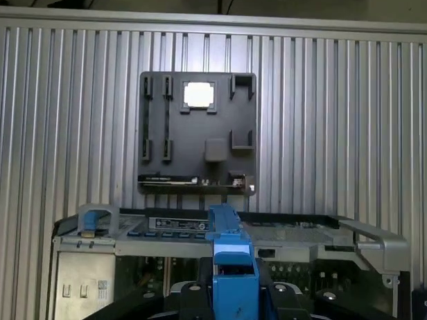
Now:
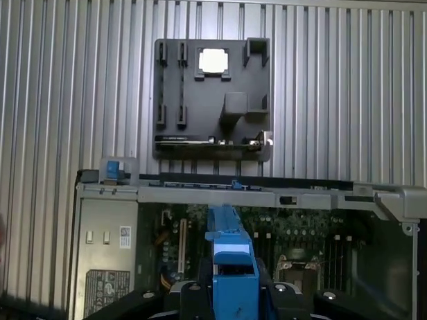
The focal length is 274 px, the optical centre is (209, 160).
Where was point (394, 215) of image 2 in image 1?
[374, 266]
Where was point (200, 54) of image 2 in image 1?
[185, 88]
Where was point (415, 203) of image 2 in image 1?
[395, 255]
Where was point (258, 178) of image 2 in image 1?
[244, 213]
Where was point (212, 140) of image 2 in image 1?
[195, 180]
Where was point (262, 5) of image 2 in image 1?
[249, 36]
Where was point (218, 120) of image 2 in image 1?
[202, 156]
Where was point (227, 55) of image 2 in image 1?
[212, 88]
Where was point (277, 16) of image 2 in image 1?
[264, 47]
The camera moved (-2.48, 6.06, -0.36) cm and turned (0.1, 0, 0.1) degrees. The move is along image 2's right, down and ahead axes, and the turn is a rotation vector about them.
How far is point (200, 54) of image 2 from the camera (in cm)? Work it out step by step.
Match in image 1: (185, 88)
Lens distortion: small
Without the rotation = (185, 88) rotated by (-0.1, 0, -0.1) degrees = (185, 89)
Shift in y = 89 − 54 = 35 px
Pixels from centre = 89 − 160 = -71 px
Depth = (focal length × move down − pixels from centre × move ahead) / shift = (274 × 6.06 − (-71) × (-0.36)) / 35 = (1660.44 − 25.56) / 35 = 1634.88 / 35 = 46.7 cm
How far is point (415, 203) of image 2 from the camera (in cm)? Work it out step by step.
Match in image 1: (395, 255)
Lens distortion: small
Without the rotation = (395, 255) rotated by (-0.1, 0, -0.1) degrees = (395, 255)
Shift in y = 255 − 203 = 52 px
Pixels from centre = 255 − 160 = 95 px
Depth = (focal length × move down − pixels from centre × move ahead) / shift = (274 × 6.06 − 95 × (-0.36)) / 52 = (1660.44 − (-34.2)) / 52 = 1694.64 / 52 = 32.6 cm
